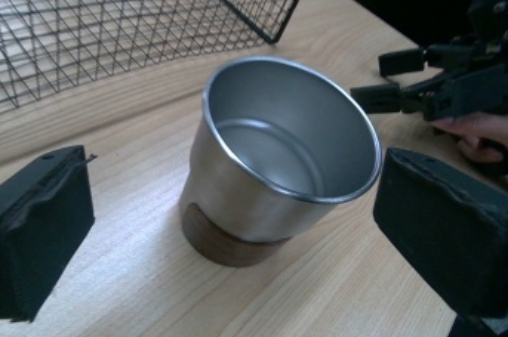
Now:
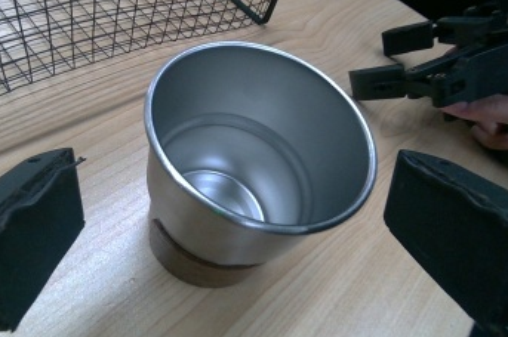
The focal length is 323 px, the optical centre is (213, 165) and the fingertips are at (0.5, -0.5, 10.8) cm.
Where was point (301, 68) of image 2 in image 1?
[317, 80]
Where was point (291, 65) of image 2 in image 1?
[308, 78]
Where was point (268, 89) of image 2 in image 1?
[288, 97]
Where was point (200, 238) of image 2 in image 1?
[237, 212]
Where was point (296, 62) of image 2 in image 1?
[314, 75]
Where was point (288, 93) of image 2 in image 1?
[305, 101]
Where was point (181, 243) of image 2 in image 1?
[216, 221]
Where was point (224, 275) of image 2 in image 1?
[250, 252]
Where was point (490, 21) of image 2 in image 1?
[472, 50]
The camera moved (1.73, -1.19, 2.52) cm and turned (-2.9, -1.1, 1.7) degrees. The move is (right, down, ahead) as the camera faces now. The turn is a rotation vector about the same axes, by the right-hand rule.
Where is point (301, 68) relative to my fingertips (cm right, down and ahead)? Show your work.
Same point in image 1: (317, 80)
Lens distortion: small
With the camera's turn undone = (317, 80) rotated by (2.9, 1.1, -1.7) degrees = (323, 58)
Disparity in x = 323 - 301 = 22 px
Pixels from centre = 323 - 213 = 110 px
Depth = (focal length * move right - pixels from centre * move ahead) / disparity = (323 * 1.73 - 110 * 2.52) / 22 = (558.79 - 277.2) / 22 = 281.59 / 22 = 12.8 cm
Right of the camera = (x - centre x) * depth / focal length = (301 - 213) * 12.8 / 323 = 3.5 cm
Down from the camera = (y - centre y) * depth / focal length = (68 - 165) * 12.8 / 323 = -3.8 cm
From the fingertips = (right, down, depth) - fingertips = (3.5, -3.8, 12.8) - (0.5, -0.5, 10.8) = (3.0, -3.3, 2.0) cm
Between the fingers? no
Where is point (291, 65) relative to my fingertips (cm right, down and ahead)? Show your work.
Same point in image 1: (308, 78)
Lens distortion: small
With the camera's turn undone = (308, 78) rotated by (2.9, 1.1, -1.7) degrees = (313, 57)
Disparity in x = 313 - 291 = 22 px
Pixels from centre = 313 - 213 = 100 px
Depth = (focal length * move right - pixels from centre * move ahead) / disparity = (323 * 1.73 - 100 * 2.52) / 22 = (558.79 - 252) / 22 = 306.79 / 22 = 13.9 cm
Right of the camera = (x - centre x) * depth / focal length = (291 - 213) * 13.9 / 323 = 3.4 cm
Down from the camera = (y - centre y) * depth / focal length = (65 - 165) * 13.9 / 323 = -4.3 cm
From the fingertips = (right, down, depth) - fingertips = (3.4, -4.3, 13.9) - (0.5, -0.5, 10.8) = (2.9, -3.8, 3.1) cm
Between the fingers? no
